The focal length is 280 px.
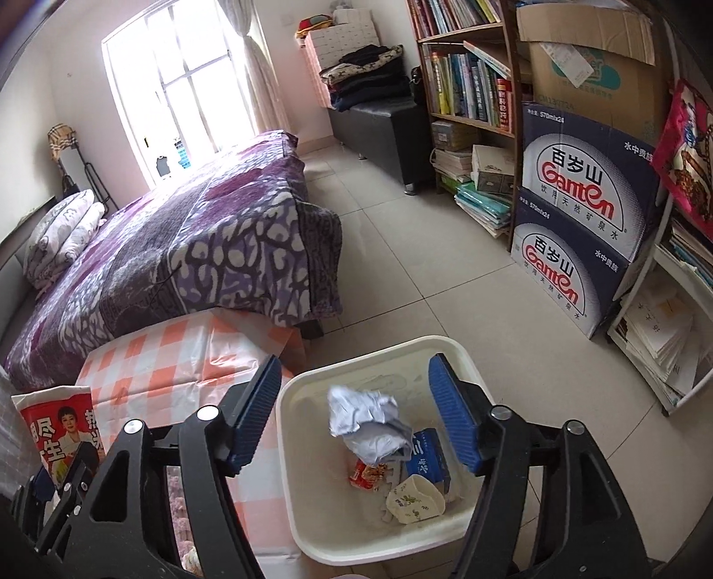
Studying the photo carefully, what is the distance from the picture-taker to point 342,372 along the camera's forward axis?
30.9cm

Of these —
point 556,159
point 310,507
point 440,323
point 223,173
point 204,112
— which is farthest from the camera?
point 204,112

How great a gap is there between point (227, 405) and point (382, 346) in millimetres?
561

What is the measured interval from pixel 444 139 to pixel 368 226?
44.3 cm

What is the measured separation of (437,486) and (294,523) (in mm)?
279

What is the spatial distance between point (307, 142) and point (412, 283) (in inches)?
75.37

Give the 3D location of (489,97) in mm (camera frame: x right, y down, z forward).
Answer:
(368, -538, 556)

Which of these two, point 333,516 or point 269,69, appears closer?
point 333,516

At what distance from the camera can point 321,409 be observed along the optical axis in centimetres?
34.4

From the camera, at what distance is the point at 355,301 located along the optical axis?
74.9cm

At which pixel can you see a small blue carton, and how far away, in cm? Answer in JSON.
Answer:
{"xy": [428, 459], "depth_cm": 38.9}

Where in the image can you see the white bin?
(308, 535)

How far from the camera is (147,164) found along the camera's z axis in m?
1.81

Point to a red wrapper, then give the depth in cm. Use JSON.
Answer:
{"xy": [366, 475], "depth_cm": 38.2}

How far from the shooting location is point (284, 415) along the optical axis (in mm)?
276

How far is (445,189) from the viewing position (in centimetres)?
104.8

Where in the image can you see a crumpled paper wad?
(366,421)

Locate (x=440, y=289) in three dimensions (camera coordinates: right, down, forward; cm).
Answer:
(22.3, -0.5, 71.5)

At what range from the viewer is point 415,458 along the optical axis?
1.289 feet

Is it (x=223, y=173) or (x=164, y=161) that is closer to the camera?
(x=223, y=173)

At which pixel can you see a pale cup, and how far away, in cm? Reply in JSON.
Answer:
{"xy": [415, 498], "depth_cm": 31.7}

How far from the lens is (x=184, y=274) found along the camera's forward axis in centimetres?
45.3
